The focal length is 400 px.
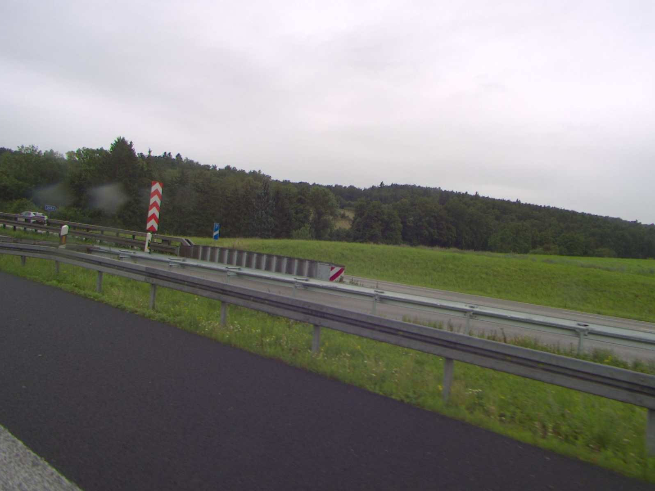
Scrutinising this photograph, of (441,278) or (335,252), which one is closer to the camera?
(441,278)

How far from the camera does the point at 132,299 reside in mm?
8713

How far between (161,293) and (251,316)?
238cm

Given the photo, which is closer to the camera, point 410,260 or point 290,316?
point 290,316

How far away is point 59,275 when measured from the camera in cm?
1032

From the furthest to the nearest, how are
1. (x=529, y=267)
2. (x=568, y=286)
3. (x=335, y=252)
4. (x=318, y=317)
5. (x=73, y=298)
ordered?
(x=335, y=252), (x=529, y=267), (x=568, y=286), (x=73, y=298), (x=318, y=317)

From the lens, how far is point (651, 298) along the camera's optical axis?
24.4 meters

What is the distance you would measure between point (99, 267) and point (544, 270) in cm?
2954

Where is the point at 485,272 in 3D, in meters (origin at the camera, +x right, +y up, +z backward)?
(12.05, -1.97, -30.01)

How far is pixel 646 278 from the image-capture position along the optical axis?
2762cm

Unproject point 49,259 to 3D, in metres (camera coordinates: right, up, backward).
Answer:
(-6.91, -0.34, -10.47)

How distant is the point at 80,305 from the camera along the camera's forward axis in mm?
7622

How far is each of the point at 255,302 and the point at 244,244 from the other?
114 feet

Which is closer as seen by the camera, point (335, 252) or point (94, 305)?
point (94, 305)

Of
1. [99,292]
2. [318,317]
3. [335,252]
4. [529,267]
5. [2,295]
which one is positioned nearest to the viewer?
[318,317]

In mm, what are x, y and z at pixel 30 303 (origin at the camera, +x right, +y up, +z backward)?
(-5074, -961, -7204)

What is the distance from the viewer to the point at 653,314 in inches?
896

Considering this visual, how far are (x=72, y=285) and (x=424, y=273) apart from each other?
82.7ft

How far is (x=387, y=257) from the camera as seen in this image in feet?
112

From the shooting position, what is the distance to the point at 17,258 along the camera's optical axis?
12716mm

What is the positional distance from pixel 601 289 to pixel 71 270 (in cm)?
2940

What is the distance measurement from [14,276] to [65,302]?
365 centimetres

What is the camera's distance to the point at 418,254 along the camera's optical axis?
34.6 m
